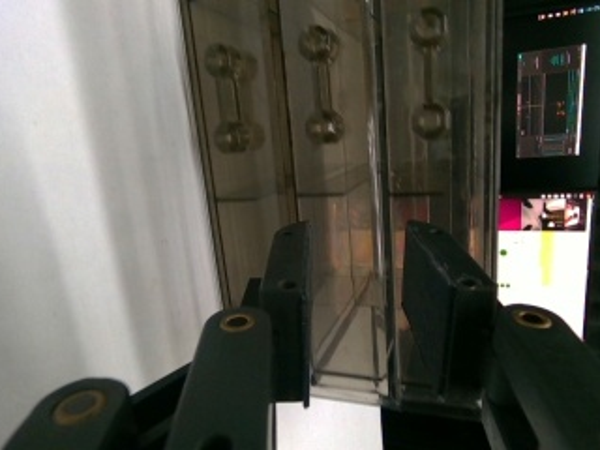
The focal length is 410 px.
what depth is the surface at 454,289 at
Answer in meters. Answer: 0.073 metres
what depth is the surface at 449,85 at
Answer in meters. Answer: 0.117 metres
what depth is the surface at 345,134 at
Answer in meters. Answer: 0.131 metres
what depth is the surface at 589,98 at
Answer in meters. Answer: 1.031 metres
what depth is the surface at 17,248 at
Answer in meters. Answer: 0.096 metres
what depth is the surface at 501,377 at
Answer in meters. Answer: 0.068 metres
